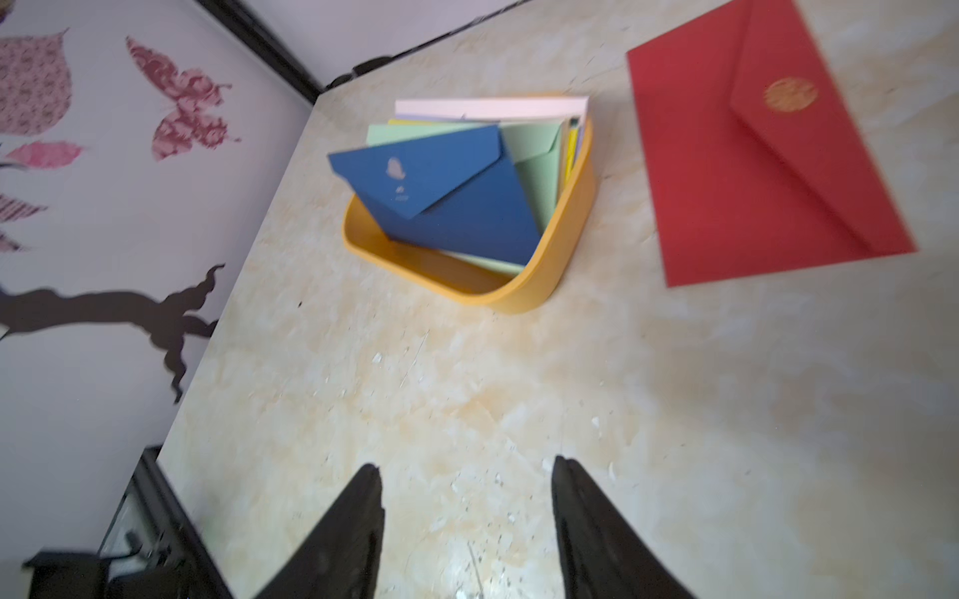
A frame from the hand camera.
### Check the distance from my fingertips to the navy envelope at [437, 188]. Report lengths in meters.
The navy envelope at [437, 188] is 0.188 m away.

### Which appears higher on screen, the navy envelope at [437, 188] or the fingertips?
The navy envelope at [437, 188] is higher in the camera image.

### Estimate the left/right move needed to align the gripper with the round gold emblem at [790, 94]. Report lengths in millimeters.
It comes to 214 mm right.

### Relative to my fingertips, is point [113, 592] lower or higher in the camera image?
Point [113, 592] is lower in the camera image.

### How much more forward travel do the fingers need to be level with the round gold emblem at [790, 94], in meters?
About 0.194 m along the axis.

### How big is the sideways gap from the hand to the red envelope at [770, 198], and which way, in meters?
0.191 m right, more or less.

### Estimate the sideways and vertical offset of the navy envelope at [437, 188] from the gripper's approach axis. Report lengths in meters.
You'd move 0.024 m left and 0.040 m up.

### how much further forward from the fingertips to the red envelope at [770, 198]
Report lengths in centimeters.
15.3 cm more.

